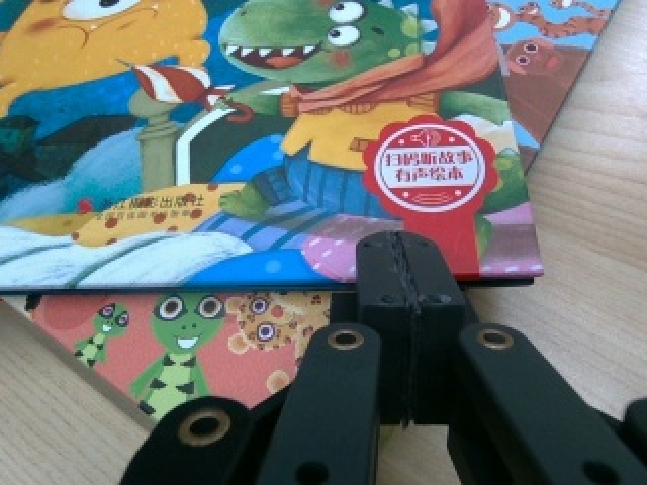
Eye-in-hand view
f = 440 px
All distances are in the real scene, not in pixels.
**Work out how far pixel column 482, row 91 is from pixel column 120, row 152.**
Somewhere around 0.113 m.

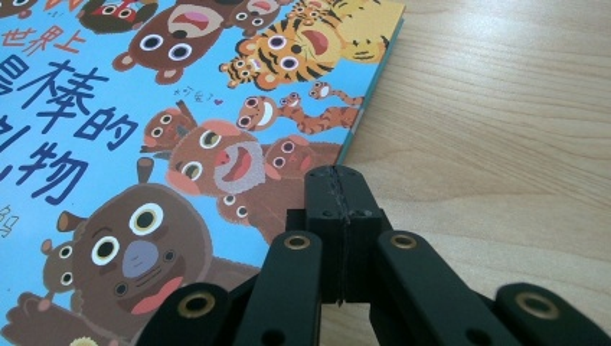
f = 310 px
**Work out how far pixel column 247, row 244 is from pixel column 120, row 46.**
Somewhere around 0.123 m.

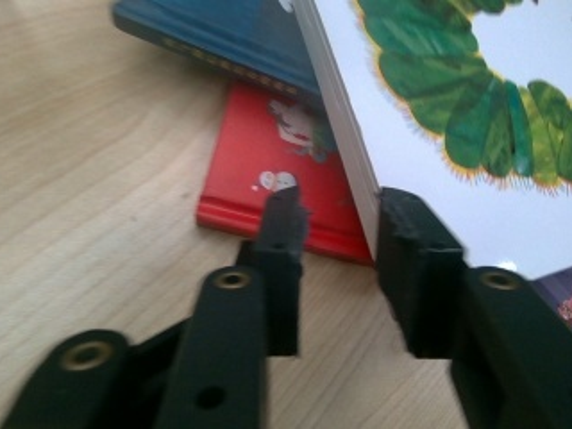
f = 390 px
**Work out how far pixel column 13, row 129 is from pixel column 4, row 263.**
Somewhere around 0.047 m.

